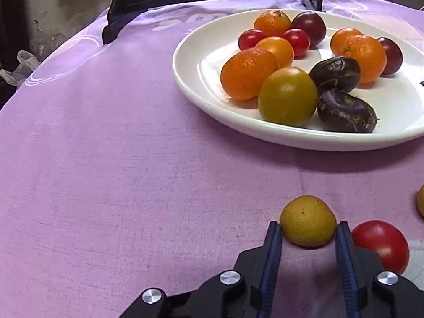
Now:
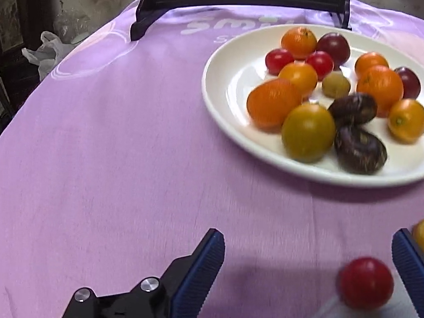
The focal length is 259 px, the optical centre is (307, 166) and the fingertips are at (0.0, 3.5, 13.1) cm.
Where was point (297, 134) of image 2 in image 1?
[276, 96]
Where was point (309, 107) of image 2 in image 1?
[287, 71]
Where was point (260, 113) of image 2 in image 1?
[235, 81]
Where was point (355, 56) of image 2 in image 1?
[332, 34]
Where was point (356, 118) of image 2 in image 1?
[339, 80]
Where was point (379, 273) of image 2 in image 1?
[391, 237]
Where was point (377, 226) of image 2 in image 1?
[376, 192]
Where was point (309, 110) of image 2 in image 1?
[287, 73]
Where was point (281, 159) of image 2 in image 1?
[261, 123]
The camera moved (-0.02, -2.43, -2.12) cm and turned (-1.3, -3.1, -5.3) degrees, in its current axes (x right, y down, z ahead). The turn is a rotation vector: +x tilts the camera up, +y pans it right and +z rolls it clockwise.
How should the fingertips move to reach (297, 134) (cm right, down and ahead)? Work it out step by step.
Same point in image 1: (276, 96)
Lens distortion: small
With the camera's turn undone = (276, 96) rotated by (1.3, 3.1, 5.3) degrees = (297, 88)
Parallax in y = 88 - 134 = -46 px
Pixels from centre = 88 - 166 = -78 px
Depth = (focal length * move down - pixels from centre * move ahead) / parallax = (259 * (-2.43) - (-78) * (-2.12)) / (-46) = (-629.37 - 165.36) / (-46) = -794.73 / (-46) = 17.3 cm
Right of the camera = (x - centre x) * depth / focal length = (297 - 307) * 17.3 / 259 = -0.7 cm
Down from the camera = (y - centre y) * depth / focal length = (134 - 166) * 17.3 / 259 = -2.1 cm
From the fingertips = (right, down, depth) - fingertips = (-0.7, -2.1, 17.3) - (0.0, 3.5, 13.1) = (-0.7, -5.6, 4.2) cm
Would the fingertips close on that exact spot? no
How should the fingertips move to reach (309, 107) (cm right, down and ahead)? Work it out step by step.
Same point in image 1: (287, 71)
Lens distortion: too large to triangulate
Depth by eye: about 17.5 cm
Right of the camera = (x - centre x) * depth / focal length = (309 - 307) * 17.5 / 259 = 0.1 cm
Down from the camera = (y - centre y) * depth / focal length = (107 - 166) * 17.5 / 259 = -4.0 cm
From the fingertips = (right, down, depth) - fingertips = (0.1, -4.0, 17.5) - (0.0, 3.5, 13.1) = (0.1, -7.5, 4.4) cm
Would the fingertips close on that exact spot? no
